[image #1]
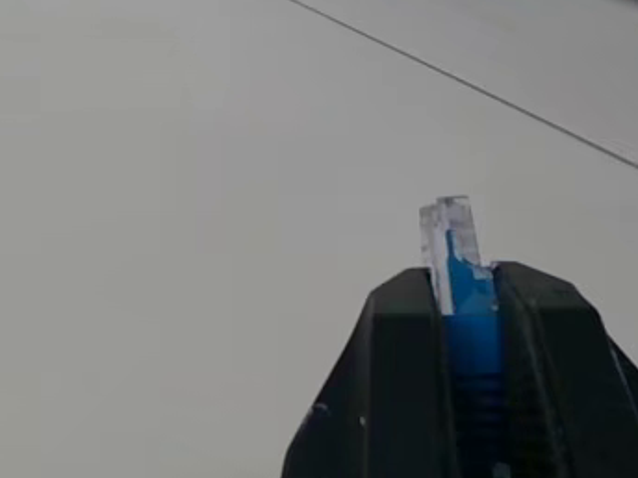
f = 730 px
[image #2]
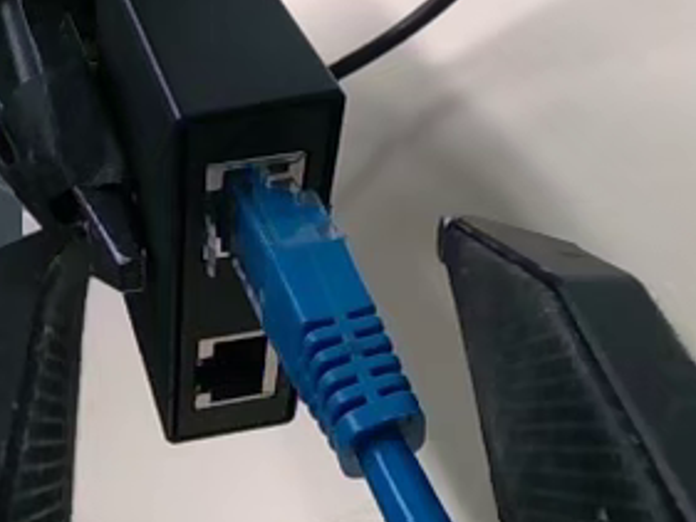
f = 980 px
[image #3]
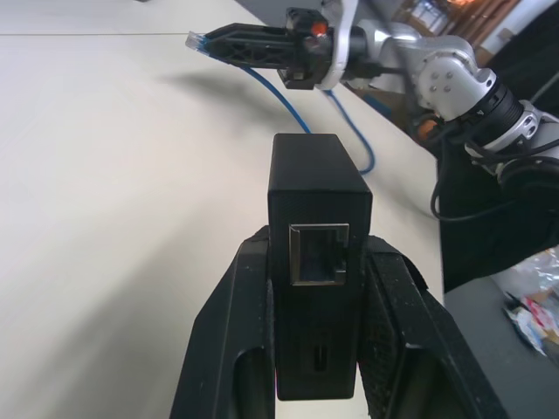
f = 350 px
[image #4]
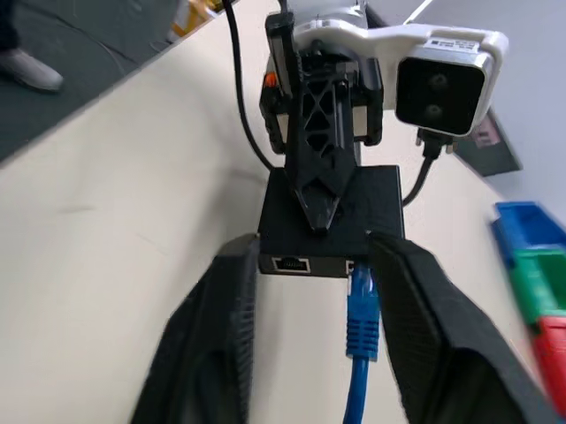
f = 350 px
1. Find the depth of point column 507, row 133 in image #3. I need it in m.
0.320 meters
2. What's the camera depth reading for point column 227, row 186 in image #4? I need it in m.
0.280 meters
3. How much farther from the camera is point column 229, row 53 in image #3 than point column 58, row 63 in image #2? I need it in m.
0.160 meters
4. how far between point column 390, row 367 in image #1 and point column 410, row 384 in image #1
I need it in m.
0.003 meters
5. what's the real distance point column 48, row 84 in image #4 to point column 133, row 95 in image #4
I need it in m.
0.963 meters
